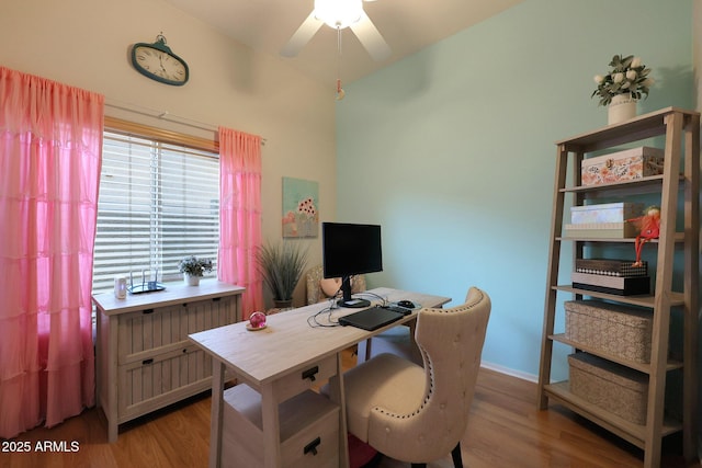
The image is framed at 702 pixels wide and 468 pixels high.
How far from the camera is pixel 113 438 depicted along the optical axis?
1.59 m

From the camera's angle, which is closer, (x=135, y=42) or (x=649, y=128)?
(x=649, y=128)

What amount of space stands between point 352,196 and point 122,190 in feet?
7.03

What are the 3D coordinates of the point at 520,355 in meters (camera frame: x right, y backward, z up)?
(1.35, -2.28, -0.97)

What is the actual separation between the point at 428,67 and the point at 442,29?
0.31m

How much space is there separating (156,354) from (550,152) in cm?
300

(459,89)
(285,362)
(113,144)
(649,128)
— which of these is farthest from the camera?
(459,89)

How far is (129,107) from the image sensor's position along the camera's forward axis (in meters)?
2.02

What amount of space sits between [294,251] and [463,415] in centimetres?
229

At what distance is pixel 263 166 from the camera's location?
112 inches

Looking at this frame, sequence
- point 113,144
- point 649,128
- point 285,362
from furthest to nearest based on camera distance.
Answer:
point 113,144
point 649,128
point 285,362

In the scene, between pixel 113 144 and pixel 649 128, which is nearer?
pixel 649 128

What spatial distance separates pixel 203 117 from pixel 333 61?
146 cm

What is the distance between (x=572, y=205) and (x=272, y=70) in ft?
9.54

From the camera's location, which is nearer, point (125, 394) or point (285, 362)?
point (285, 362)

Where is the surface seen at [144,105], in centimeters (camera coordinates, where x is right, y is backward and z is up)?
(-151, -209, 94)

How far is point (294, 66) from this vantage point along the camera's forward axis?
3.05 metres

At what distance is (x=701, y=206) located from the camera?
1.56 metres

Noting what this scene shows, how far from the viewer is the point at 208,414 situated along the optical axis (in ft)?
6.05

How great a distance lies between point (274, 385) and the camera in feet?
3.25

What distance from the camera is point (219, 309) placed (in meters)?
2.07

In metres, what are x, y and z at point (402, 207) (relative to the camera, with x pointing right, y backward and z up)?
(0.53, -2.96, 0.27)

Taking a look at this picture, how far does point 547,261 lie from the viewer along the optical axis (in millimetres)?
2041
